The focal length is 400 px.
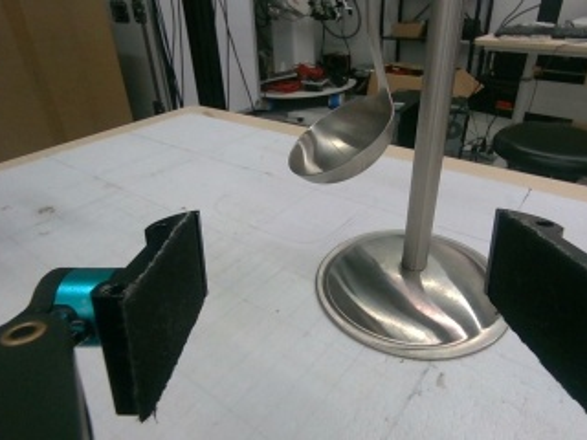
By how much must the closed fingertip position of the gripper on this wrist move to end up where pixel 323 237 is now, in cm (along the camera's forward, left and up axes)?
(26.1, -1.7, -1.0)

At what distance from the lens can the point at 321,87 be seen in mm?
3182

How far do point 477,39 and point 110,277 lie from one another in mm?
1668

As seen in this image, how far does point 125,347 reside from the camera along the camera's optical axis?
6.3 centimetres

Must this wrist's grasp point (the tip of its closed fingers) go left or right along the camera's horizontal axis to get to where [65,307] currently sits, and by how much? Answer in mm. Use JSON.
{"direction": "left", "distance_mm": 52}

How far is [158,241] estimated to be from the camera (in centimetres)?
8.3

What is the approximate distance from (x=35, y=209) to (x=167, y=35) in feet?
3.917

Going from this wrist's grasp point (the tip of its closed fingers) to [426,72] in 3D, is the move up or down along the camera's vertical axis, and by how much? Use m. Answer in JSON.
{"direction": "up", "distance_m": 0.092}

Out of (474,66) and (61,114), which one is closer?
(61,114)

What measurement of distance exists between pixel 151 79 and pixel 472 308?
238.9cm

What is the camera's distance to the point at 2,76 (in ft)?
5.353

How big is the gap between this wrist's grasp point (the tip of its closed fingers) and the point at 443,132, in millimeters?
163

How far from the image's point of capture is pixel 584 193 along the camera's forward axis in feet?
1.427

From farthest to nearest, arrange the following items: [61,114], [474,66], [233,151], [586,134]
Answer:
[474,66]
[61,114]
[586,134]
[233,151]

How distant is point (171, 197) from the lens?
0.461 meters

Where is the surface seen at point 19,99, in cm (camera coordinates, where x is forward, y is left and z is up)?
(169.8, 115.4, 50.7)

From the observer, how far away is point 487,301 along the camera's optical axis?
28.0cm

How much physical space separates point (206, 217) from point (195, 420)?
0.228m

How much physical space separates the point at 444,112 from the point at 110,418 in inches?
10.30

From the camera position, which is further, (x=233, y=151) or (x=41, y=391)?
(x=233, y=151)

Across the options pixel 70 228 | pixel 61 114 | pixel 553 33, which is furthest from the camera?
pixel 61 114

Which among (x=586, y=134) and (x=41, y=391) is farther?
(x=586, y=134)

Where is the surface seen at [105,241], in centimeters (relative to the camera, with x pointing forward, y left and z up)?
(38.7, 18.0, -2.0)

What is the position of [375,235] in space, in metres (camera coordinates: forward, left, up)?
(0.364, -0.075, -0.014)

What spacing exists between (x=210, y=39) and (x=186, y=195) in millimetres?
1266

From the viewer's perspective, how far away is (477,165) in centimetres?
49.5

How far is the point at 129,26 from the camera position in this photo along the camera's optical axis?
86.89 inches
